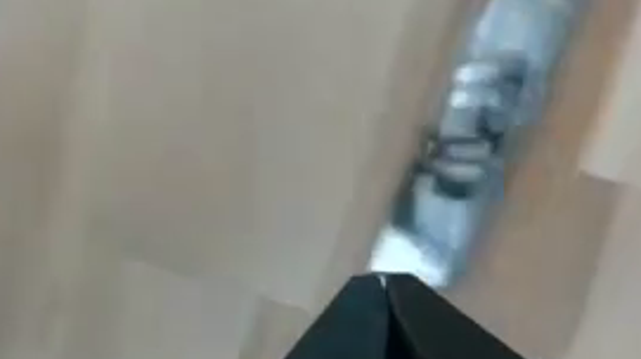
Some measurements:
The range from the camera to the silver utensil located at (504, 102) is 15.8 centimetres.
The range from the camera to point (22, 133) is 16.6 centimetres.
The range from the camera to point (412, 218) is 16.5 centimetres.
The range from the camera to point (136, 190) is 16.7 centimetres.
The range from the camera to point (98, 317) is 17.5 centimetres.
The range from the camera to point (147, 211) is 16.8 centimetres.
